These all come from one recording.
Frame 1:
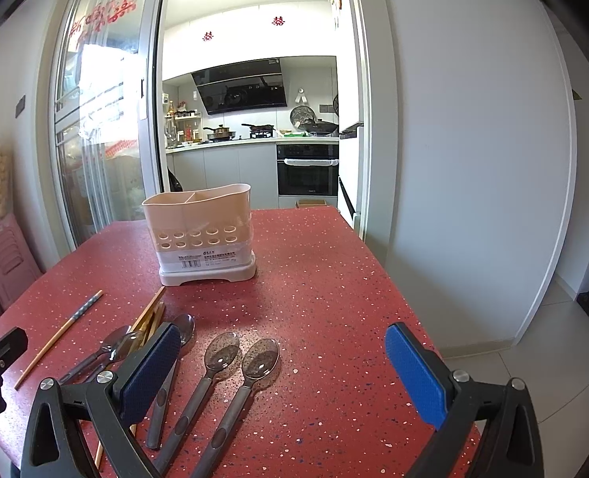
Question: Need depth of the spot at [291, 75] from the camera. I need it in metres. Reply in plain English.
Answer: That's 2.099 m.

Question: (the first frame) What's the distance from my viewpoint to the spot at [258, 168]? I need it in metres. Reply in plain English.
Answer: It's roughly 2.057 m from the lens.

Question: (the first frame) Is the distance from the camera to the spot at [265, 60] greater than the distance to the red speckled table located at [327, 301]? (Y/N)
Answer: Y.

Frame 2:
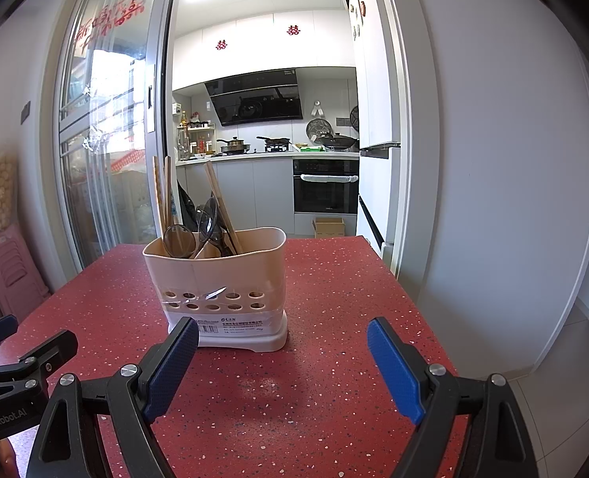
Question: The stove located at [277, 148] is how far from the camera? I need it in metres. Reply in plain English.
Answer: 2.132 m or so.

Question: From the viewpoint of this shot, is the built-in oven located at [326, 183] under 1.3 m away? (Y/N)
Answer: N.

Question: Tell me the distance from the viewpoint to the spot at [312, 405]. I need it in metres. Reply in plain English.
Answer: About 0.197 m from the camera.

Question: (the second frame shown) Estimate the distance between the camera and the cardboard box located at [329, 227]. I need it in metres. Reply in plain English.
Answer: I'd estimate 1.899 m.

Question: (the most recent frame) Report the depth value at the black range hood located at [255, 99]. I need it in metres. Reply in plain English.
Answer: That's 2.170 m.

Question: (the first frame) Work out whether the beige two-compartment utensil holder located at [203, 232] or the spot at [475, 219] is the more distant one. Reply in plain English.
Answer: The spot at [475, 219] is the farther one.

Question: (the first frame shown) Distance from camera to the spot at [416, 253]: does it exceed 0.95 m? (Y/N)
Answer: N.

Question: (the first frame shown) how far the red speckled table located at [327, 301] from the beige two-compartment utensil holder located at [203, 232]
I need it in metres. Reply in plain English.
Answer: The distance is about 0.185 m.

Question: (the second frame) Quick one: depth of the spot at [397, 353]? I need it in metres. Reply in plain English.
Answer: Its depth is about 0.078 m.

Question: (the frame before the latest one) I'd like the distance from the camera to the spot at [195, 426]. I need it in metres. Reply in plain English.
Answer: That's 0.137 m.

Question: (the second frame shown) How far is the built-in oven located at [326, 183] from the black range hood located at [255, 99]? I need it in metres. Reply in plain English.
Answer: I get 1.195 m.

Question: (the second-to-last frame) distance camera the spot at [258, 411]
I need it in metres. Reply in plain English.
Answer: 0.157 m or so.

